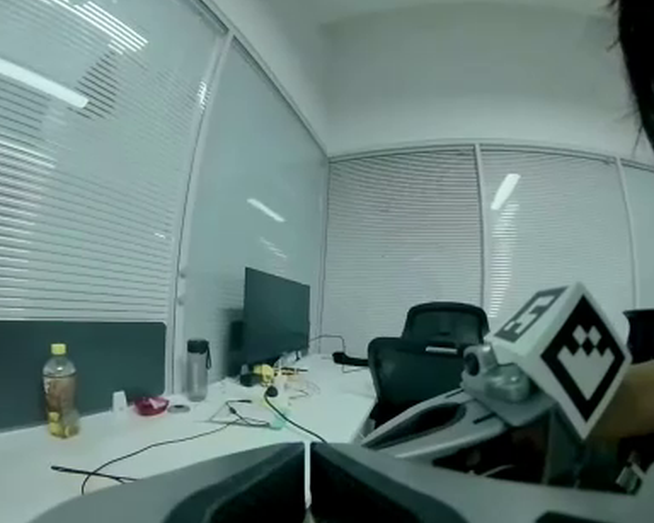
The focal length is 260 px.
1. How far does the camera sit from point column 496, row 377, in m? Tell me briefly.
In this image, the depth of point column 496, row 377 is roughly 0.141 m.
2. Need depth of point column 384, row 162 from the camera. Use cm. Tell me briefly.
From the lens, point column 384, row 162 is about 210.4 cm away.
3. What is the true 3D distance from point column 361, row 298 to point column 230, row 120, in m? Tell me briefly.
From point column 361, row 298 to point column 230, row 120 it is 1.430 m.
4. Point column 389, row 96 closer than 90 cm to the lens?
No
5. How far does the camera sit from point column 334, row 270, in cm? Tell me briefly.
Point column 334, row 270 appears at a camera distance of 204.1 cm.
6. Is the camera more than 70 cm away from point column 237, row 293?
Yes
